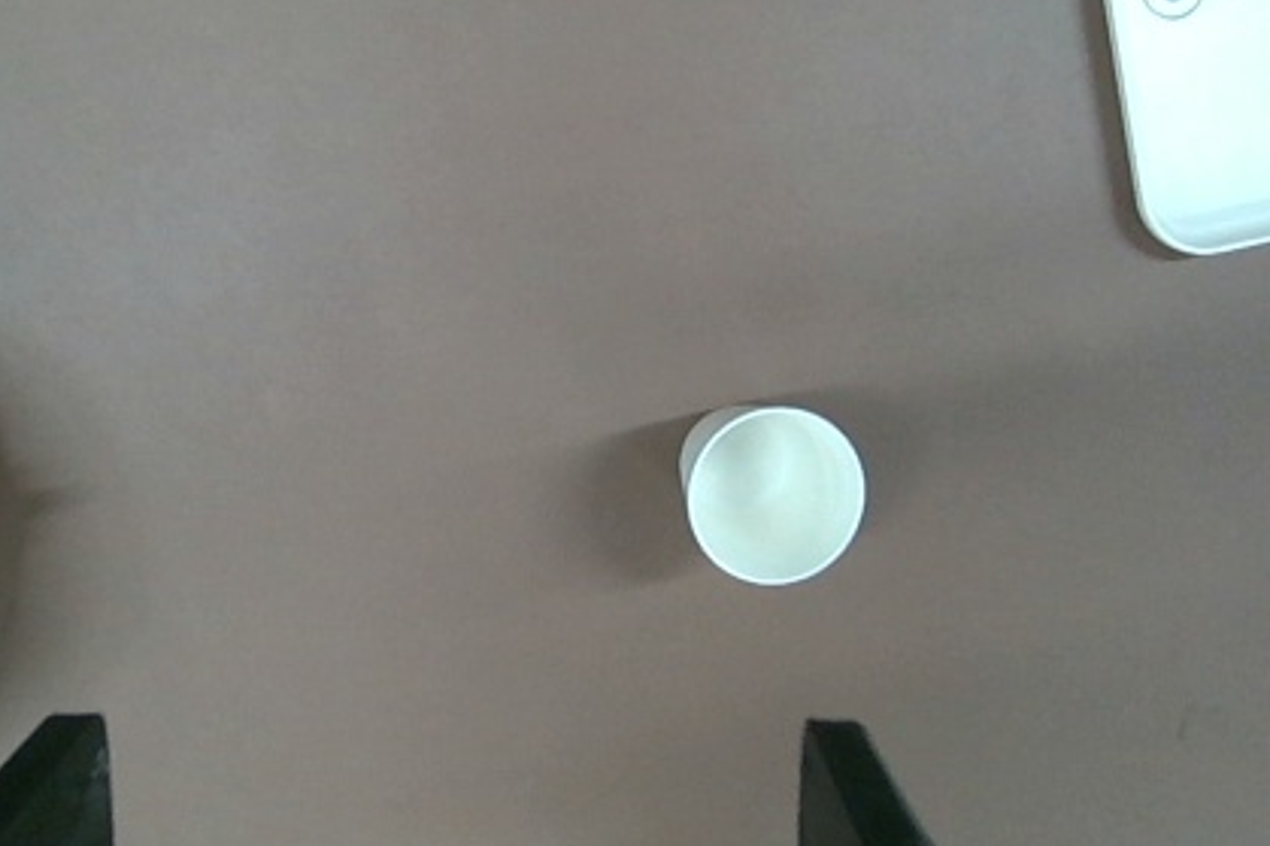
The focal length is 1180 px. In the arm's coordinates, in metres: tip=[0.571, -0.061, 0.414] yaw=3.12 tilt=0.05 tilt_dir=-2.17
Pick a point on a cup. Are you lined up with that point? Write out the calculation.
Cup: at (771, 477)
Going straight down, the gripper lands at: (486, 424)
Error right in the picture ≈ 0.127 m
Error up in the picture ≈ -0.019 m
Picture right, in the arm's axes = (cos(yaw), sin(yaw)) = (cos(3.12), sin(3.12)) = (-1.000, 0.022)
Picture up, in the arm's axes = (-sin(yaw), cos(yaw)) = (-0.022, -1.000)
Move = error right × picture right + error up × picture up = 0.127 × (-1.000, 0.022) + (-0.019) × (-0.022, -1.000) = (-0.127, 0.022) m
Goal = tip + move = (0.571, -0.061) + (-0.127, 0.022) = (0.444, -0.039) m
Length of the move = √((-0.127)² + 0.022²) = 0.129 m
Lined up (within 0.02 m)? 0.129 ≥ 0.02, so no
